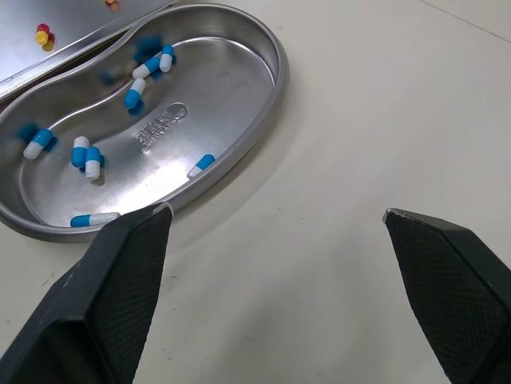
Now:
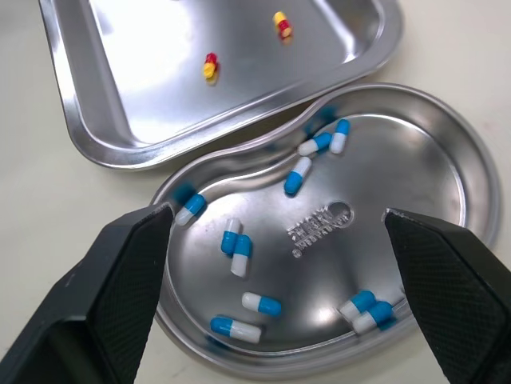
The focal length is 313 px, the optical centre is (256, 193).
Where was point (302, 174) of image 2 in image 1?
[138, 90]
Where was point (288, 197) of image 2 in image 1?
[130, 112]
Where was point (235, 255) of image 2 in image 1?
[87, 163]
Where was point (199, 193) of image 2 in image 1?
[45, 129]
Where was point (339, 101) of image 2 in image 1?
[158, 29]
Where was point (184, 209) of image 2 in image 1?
[31, 143]
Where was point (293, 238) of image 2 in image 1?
[140, 140]
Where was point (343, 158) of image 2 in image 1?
[173, 73]
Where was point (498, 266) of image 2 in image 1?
on the gripper
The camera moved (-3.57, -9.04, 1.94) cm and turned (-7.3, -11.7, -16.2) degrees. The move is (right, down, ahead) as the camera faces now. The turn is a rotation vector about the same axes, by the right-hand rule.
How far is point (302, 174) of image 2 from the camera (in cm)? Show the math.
Same point in image 1: (138, 90)
Lens distortion: small
With the camera's turn undone = (138, 90) rotated by (7.3, 11.7, 16.2) degrees = (240, 29)
Shift in y = 29 − 174 = -145 px
Pixels from centre = 29 − 193 = -164 px
Depth = (focal length × move down − pixels from centre × move ahead) ÷ shift = (313 × (-9.04) − (-164) × 1.94) ÷ (-145) = (-2829.52 − (-318.16)) ÷ (-145) = -2511.36 ÷ (-145) = 17.3 cm
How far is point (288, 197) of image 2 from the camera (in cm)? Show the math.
Same point in image 1: (130, 112)
Lens distortion: small
With the camera's turn undone = (130, 112) rotated by (7.3, 11.7, 16.2) degrees = (227, 50)
Shift in y = 50 − 197 = -147 px
Pixels from centre = 50 − 193 = -143 px
Depth = (focal length × move down − pixels from centre × move ahead) ÷ shift = (313 × (-9.04) − (-143) × 1.94) ÷ (-147) = (-2829.52 − (-277.42)) ÷ (-147) = -2552.1 ÷ (-147) = 17.4 cm
